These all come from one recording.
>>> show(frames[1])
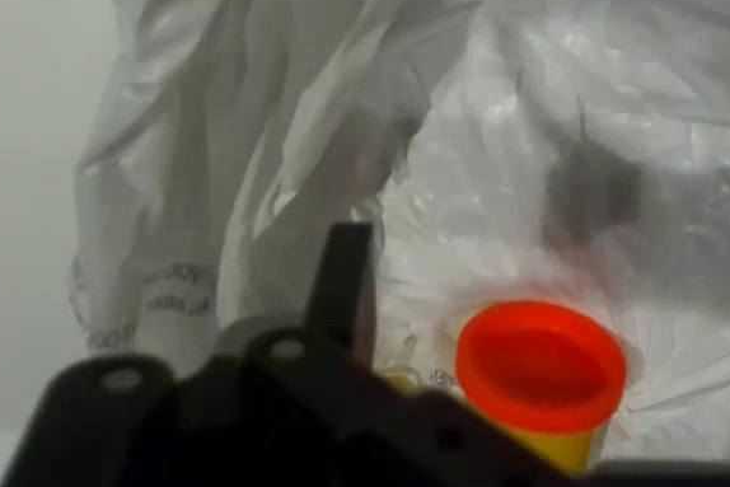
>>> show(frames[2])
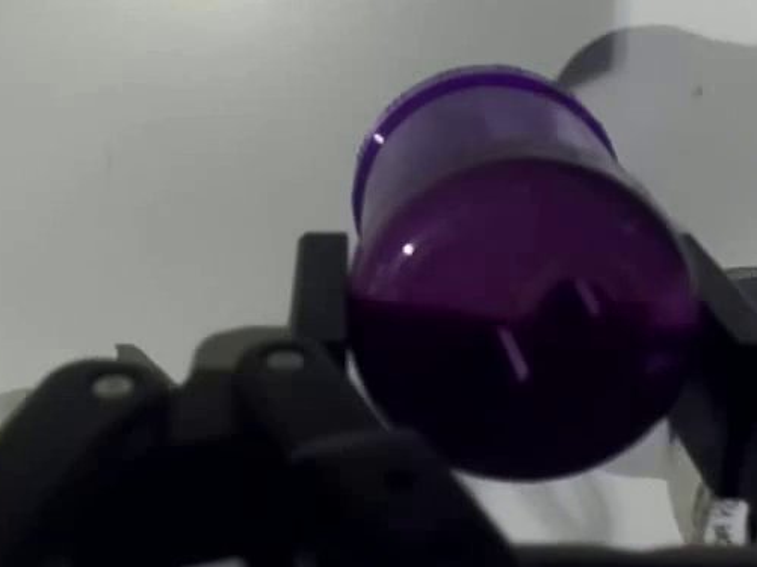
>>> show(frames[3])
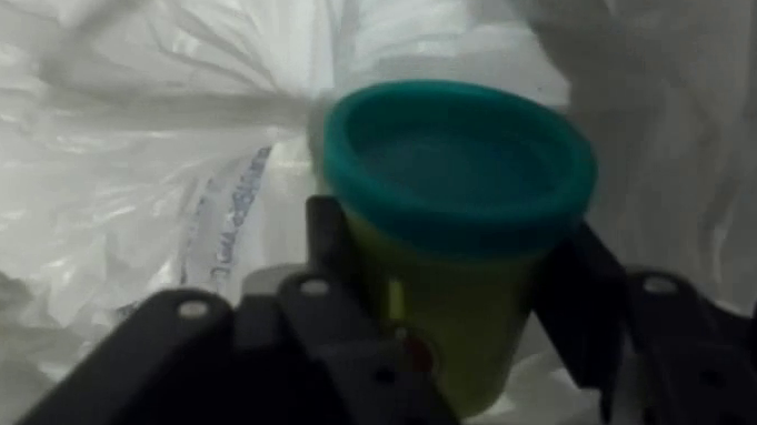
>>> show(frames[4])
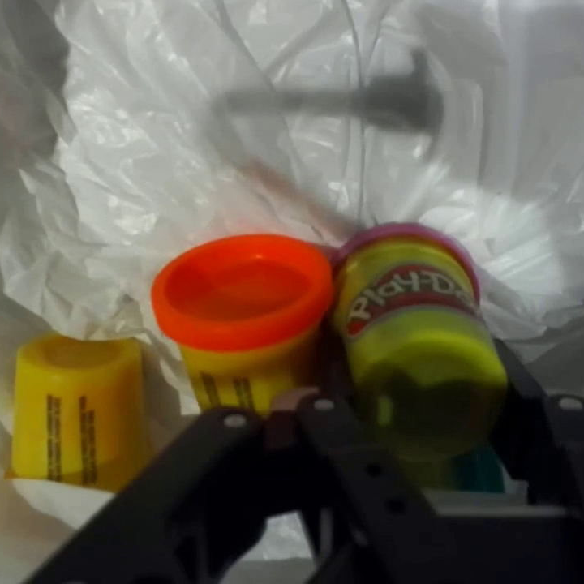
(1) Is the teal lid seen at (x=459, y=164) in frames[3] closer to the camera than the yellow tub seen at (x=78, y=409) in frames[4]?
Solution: yes
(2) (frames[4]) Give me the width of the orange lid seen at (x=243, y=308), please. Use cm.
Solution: 5 cm
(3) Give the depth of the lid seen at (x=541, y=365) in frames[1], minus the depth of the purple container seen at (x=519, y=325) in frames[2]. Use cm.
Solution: 15 cm
